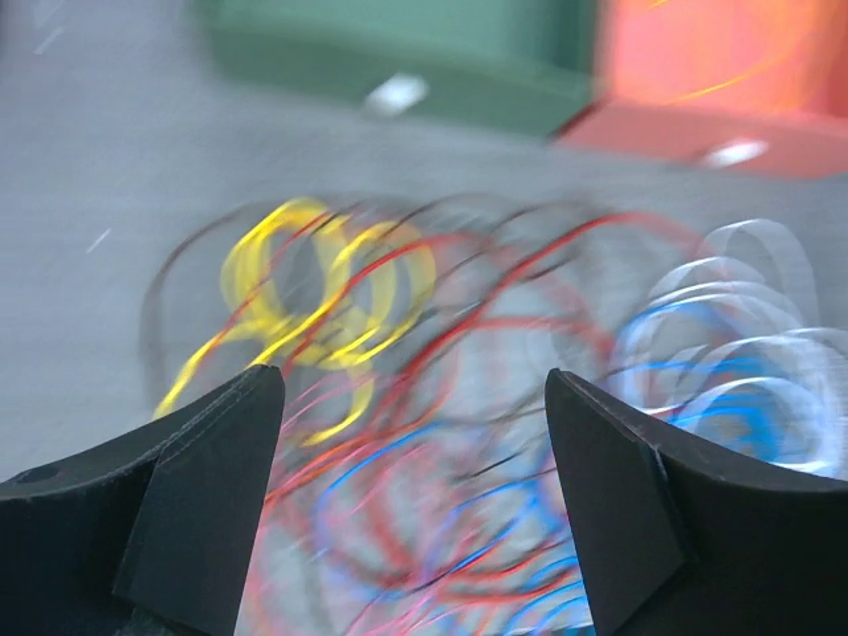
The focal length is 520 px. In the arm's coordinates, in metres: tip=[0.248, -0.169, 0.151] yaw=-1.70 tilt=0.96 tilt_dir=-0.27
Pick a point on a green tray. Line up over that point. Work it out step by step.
Green tray: pixel (361, 40)
Spot straight below the gripper: (365, 371)
Offset right in the picture ≈ -0.011 m
Offset up in the picture ≈ 0.142 m
Picture right, in the arm's axes = (cos(yaw), sin(yaw)) = (cos(-1.70), sin(-1.70)) = (-0.129, -0.992)
Picture up, in the arm's axes = (-sin(yaw), cos(yaw)) = (0.992, -0.129)
Move = offset right × picture right + offset up × picture up = -0.011 × (-0.129, -0.992) + 0.142 × (0.992, -0.129) = (0.142, -0.007) m
New position = tip + move = (0.248, -0.169) + (0.142, -0.007) = (0.390, -0.176) m
Length of the move = √(0.142² + (-0.007)²) = 0.142 m
Lined up already (within 0.02 m)? 0.142 ≥ 0.02, so no
